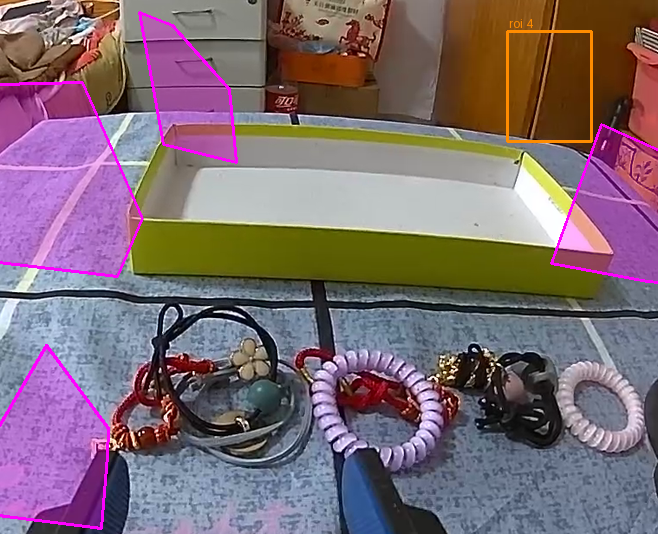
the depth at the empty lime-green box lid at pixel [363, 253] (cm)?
27.1 centimetres.
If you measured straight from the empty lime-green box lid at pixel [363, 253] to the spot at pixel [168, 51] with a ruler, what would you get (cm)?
126.1 centimetres.
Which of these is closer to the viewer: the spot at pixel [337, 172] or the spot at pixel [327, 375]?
The spot at pixel [327, 375].
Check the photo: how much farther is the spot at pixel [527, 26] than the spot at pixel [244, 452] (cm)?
91.3 centimetres.
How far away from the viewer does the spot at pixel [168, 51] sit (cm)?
130.6 centimetres.
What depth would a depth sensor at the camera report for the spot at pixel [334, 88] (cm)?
165.7 centimetres.
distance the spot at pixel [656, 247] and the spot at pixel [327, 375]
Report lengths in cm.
32.8 centimetres.
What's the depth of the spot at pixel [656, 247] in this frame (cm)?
37.7 centimetres.
